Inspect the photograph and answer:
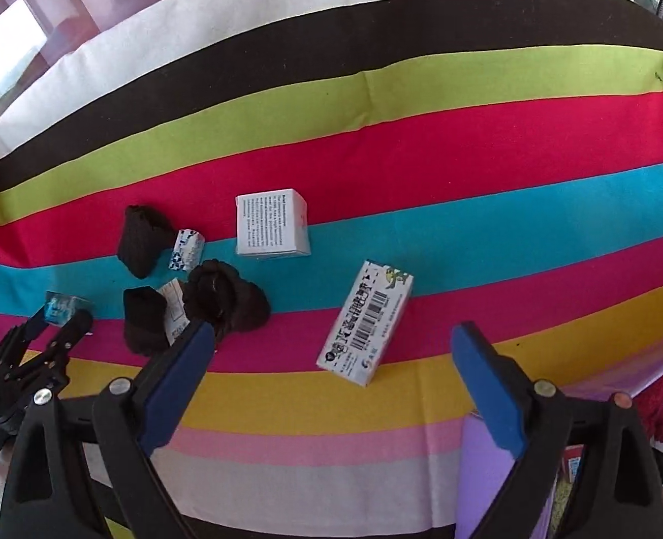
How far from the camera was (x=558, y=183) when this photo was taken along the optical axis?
18.8 cm

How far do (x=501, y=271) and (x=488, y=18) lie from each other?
0.171m

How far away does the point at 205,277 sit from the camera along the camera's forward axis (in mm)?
183

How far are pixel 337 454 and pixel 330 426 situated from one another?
2.0 cm

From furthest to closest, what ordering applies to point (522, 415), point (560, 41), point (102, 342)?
point (102, 342)
point (560, 41)
point (522, 415)

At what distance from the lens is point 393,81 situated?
168 millimetres

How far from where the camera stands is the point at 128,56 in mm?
147

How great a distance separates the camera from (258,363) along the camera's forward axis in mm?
208

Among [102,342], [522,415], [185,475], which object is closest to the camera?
[522,415]

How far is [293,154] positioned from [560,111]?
205 mm

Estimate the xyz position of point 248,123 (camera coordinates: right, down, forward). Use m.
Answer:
(-0.058, -0.100, 0.194)

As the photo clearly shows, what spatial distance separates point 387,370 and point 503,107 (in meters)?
0.197

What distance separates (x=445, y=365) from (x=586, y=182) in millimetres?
182

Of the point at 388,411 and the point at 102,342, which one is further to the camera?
the point at 102,342

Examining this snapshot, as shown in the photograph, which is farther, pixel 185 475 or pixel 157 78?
pixel 185 475

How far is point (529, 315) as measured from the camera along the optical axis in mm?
186

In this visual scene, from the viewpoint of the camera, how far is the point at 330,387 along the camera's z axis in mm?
196

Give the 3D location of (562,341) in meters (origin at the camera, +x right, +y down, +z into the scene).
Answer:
(0.164, 0.056, 0.174)

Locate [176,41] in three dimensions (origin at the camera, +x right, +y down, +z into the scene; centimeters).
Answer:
(-10.3, -14.4, 14.4)

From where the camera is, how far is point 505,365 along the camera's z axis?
0.081 meters

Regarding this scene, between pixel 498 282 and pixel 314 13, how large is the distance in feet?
0.690

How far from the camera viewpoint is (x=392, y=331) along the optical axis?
0.599ft

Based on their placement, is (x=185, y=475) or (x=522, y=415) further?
(x=185, y=475)
